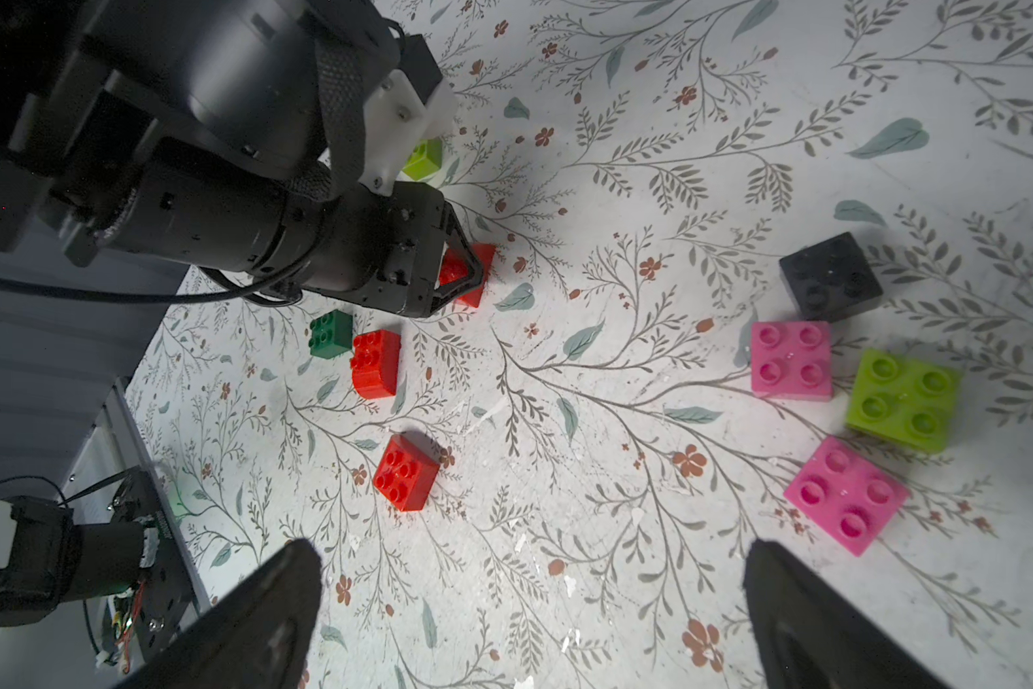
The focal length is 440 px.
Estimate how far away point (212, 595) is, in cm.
39.6
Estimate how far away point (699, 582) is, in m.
0.212
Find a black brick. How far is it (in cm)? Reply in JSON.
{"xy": [829, 278], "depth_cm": 20.3}
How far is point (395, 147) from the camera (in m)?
0.244
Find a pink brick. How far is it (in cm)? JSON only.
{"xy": [793, 360], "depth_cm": 20.1}
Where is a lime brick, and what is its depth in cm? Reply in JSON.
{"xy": [904, 399], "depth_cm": 17.7}
